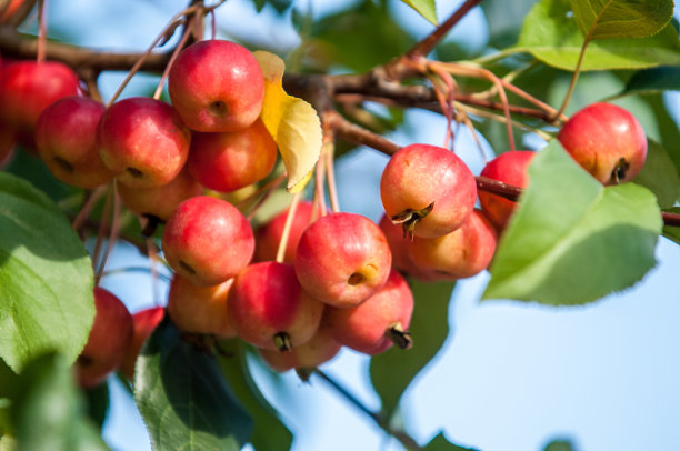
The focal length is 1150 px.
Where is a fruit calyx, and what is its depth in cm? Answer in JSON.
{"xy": [411, 219], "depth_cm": 29.9}
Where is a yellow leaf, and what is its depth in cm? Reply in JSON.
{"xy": [289, 123], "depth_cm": 31.1}
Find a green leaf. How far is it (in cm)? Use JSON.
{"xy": [573, 236], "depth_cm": 24.9}
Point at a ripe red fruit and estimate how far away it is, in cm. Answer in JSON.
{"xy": [342, 259], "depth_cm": 30.0}
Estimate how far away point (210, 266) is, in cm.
31.2
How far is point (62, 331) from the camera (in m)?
0.303
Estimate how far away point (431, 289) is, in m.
0.398
